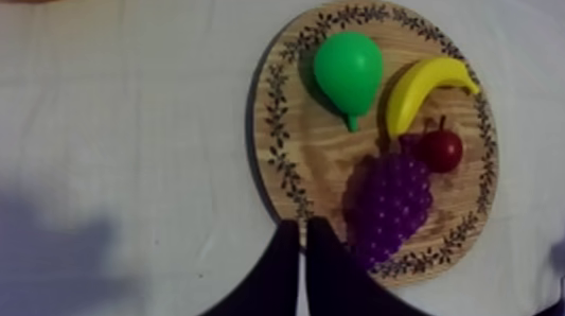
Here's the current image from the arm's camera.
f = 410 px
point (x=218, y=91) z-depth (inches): 15.3
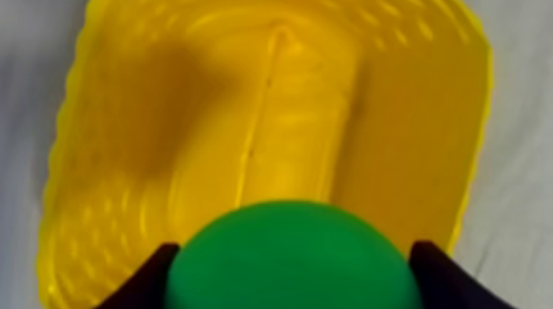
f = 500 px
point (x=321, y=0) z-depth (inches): 11.3
